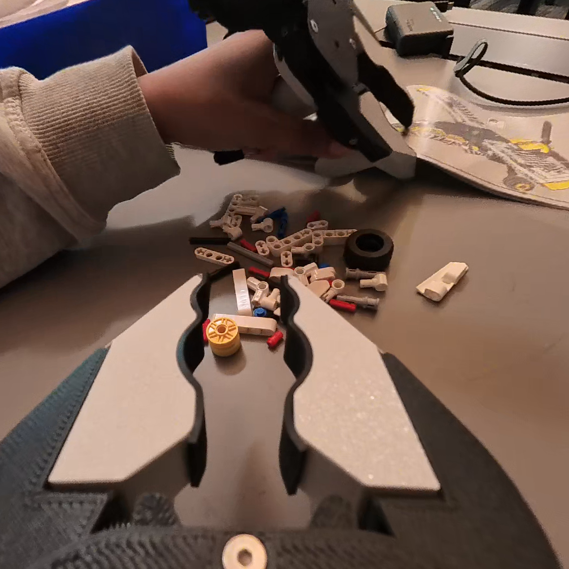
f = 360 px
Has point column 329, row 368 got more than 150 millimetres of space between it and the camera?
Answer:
nope
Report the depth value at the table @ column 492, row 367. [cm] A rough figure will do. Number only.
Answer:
19
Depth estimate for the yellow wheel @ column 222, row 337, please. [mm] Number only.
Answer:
191
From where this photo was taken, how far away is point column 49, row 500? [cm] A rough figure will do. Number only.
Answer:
5
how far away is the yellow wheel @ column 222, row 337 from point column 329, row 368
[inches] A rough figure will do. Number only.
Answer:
4
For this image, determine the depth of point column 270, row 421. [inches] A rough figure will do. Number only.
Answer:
7
